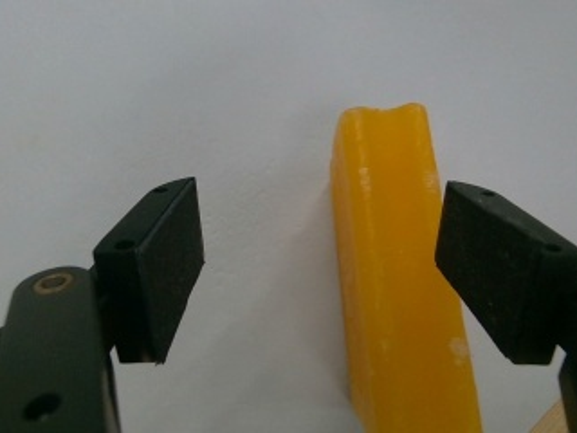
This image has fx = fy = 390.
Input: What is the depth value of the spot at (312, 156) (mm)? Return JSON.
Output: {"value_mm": 198}
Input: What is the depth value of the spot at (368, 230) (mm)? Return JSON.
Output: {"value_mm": 120}
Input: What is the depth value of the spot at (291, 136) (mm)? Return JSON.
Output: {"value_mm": 201}
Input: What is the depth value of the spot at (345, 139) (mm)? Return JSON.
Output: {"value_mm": 131}
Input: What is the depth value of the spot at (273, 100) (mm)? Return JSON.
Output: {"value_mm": 207}
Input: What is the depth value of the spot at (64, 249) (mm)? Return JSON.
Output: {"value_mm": 187}
